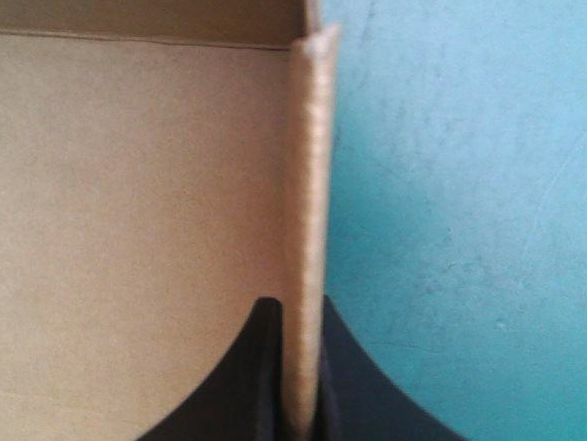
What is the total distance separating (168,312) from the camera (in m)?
0.174

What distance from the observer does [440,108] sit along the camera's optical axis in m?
0.165

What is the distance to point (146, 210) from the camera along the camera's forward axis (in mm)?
164

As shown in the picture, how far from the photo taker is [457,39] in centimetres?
15.9

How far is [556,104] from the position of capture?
16.2cm

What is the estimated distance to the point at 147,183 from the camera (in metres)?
0.161

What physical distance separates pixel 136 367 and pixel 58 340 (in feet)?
0.098

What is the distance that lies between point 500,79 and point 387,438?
0.435 ft

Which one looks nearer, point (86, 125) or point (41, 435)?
point (86, 125)

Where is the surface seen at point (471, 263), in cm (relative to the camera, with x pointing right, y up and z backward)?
(6.2, -1.5, -17.6)

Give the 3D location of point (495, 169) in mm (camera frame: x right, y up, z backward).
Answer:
(68, 17, -168)

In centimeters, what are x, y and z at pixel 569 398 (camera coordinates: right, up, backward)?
(10.0, -6.4, -18.6)

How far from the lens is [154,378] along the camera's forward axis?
0.597ft

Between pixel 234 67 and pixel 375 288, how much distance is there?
3.58 inches

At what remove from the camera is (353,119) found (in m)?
0.167

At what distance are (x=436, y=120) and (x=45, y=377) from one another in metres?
0.168

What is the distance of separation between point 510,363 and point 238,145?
12.5 centimetres

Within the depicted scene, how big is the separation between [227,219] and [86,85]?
0.199ft

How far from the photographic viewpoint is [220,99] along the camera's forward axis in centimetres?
15.1

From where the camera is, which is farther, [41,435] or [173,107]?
[41,435]
